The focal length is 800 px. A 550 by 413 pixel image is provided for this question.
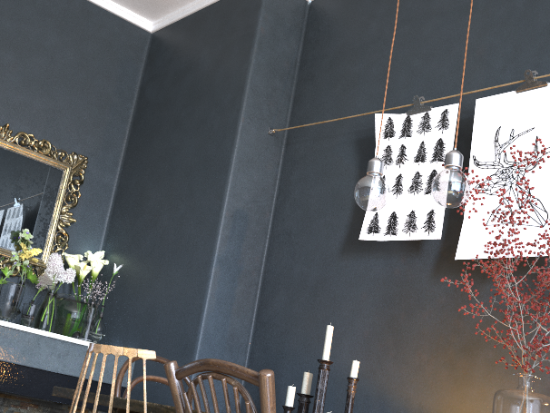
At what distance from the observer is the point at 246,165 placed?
3.93 m

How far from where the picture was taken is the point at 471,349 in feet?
9.64

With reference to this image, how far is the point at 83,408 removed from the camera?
2.08 metres

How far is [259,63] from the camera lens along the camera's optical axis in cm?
405

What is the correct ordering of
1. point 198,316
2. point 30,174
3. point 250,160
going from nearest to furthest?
point 198,316
point 250,160
point 30,174

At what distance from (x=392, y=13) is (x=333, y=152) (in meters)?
0.70

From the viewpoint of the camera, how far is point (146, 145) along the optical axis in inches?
180

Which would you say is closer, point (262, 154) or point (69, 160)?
point (262, 154)

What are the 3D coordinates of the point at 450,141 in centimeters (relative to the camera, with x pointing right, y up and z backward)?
(68, 25, -318)

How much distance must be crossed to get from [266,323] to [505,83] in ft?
4.96

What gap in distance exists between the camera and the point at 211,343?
3.68m

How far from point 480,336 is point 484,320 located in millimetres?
56

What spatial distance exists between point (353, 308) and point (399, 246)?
330 mm

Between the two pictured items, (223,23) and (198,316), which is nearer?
(198,316)

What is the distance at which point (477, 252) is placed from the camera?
114 inches

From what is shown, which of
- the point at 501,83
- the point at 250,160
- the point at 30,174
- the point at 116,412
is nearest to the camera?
the point at 116,412

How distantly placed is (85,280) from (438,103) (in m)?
2.22

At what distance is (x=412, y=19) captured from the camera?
370cm

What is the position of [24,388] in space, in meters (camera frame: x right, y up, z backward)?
(-1.13, -0.83, -3.59)

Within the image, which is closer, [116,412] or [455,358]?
[116,412]

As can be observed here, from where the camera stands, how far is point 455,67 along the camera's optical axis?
134 inches

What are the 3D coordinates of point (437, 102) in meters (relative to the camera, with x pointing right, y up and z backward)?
(0.68, 0.44, -3.43)

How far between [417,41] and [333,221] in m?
0.89
